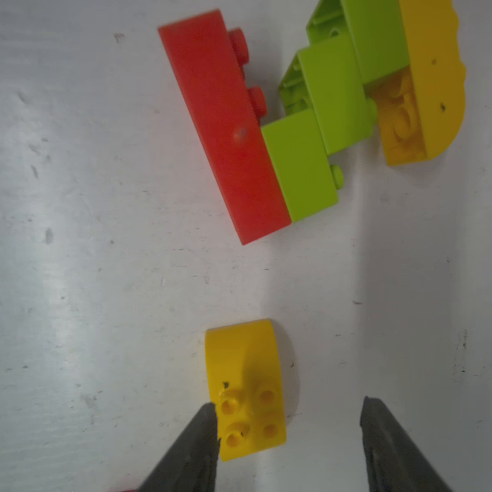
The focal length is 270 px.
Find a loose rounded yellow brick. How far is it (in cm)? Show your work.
Location: (246, 382)
Endpoints: (209, 396), (282, 384)
Size in pixels = √((282 − 209)² + (396 − 384)²) = 74 px
Physical size ≈ 3.3 cm
Distance = focal length × physical size / size in pixels = 270 × 3.3 / 74 = 12.0 cm
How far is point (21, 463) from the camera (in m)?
0.127
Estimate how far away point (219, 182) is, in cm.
9.4
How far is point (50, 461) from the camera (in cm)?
13.0
